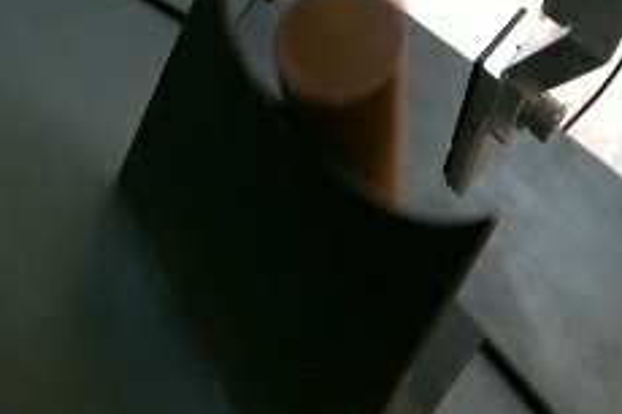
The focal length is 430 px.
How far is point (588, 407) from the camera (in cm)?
27.3
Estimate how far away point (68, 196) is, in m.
0.14
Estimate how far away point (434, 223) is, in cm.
9.9
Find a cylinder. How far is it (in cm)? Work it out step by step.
Pixel: (339, 50)
Endpoints: (285, 90), (401, 90)
Span in pixels = 401 − 285 = 116 px
True span ≈ 3.4 cm
Depth = focal length × true span / span in pixels = 430 × 3.4 / 116 = 12.6 cm
